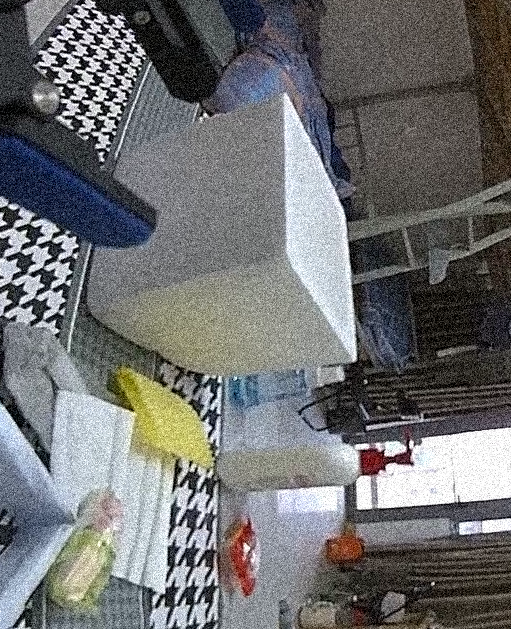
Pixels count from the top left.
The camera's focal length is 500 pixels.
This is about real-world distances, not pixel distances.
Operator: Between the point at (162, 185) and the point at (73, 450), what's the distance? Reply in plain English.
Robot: The direct distance between the point at (162, 185) and the point at (73, 450) works out to 209 millimetres.
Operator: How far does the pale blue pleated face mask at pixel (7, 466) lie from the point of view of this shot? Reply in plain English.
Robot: From the lens, the pale blue pleated face mask at pixel (7, 466) is about 220 millimetres away.
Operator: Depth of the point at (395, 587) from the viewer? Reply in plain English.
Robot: The point at (395, 587) sits 2973 millimetres from the camera.
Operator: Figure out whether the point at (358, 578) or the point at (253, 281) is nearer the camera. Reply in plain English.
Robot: From the camera's viewpoint, the closer of the point at (253, 281) and the point at (358, 578) is the point at (253, 281).
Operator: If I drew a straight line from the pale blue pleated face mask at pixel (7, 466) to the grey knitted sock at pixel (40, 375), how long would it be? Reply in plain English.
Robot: The Euclidean distance from the pale blue pleated face mask at pixel (7, 466) to the grey knitted sock at pixel (40, 375) measures 78 millimetres.
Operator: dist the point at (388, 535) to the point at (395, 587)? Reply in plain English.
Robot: Measured in 3D, the distance from the point at (388, 535) to the point at (395, 587) is 656 millimetres.
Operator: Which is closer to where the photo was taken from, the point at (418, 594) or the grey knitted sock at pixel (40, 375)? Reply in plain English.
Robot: Comparing how far the point at (418, 594) and the grey knitted sock at pixel (40, 375) are from the camera, the nearer is the grey knitted sock at pixel (40, 375).
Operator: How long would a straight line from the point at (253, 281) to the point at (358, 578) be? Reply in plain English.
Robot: The distance of the point at (253, 281) from the point at (358, 578) is about 3504 millimetres.
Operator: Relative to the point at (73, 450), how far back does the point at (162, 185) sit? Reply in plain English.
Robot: The point at (162, 185) is farther from the camera than the point at (73, 450) by 83 millimetres.
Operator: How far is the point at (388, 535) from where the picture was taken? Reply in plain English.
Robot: The range from the camera to the point at (388, 535) is 3612 millimetres.
